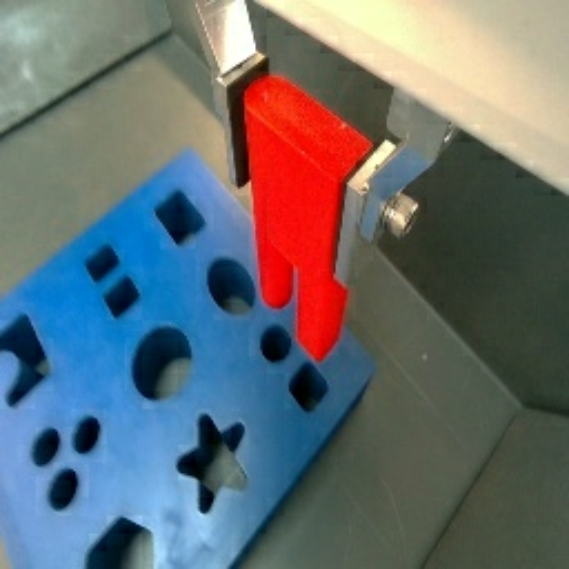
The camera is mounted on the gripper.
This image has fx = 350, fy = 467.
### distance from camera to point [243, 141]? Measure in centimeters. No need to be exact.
14cm.

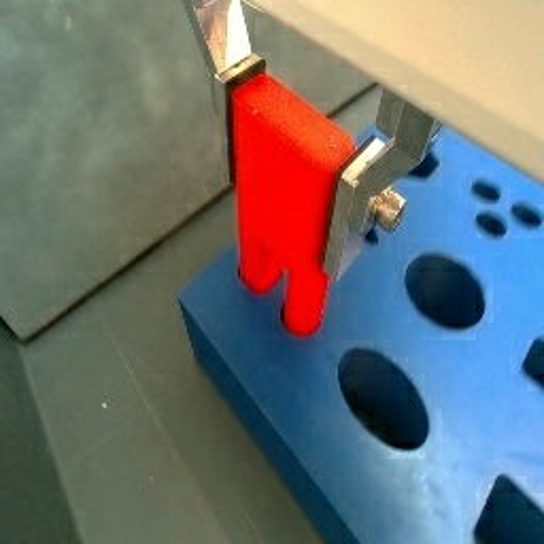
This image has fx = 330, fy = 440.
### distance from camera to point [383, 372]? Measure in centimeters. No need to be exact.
18cm.

